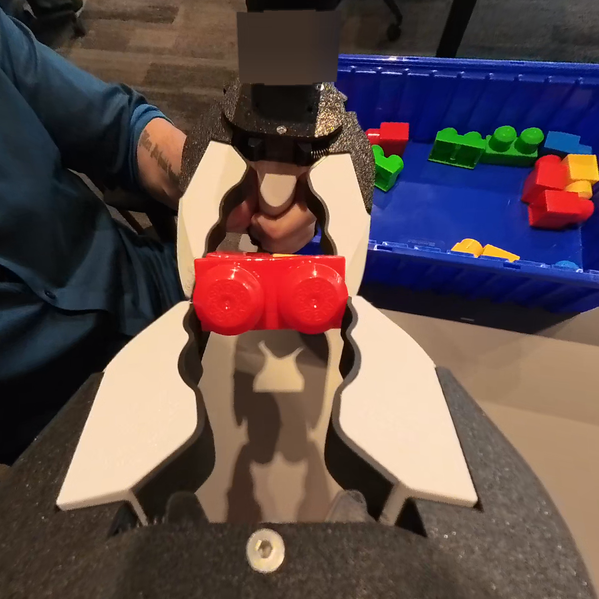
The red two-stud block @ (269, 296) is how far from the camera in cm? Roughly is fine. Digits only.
13
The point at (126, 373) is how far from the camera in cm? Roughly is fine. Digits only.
8
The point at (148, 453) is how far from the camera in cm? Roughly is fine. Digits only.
6
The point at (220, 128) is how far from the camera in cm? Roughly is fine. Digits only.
19
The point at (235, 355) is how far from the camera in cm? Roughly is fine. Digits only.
40
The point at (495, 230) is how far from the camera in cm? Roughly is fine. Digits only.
45
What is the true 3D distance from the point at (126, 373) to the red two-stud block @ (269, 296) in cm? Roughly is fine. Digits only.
6
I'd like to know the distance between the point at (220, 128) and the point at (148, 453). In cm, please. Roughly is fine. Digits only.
18
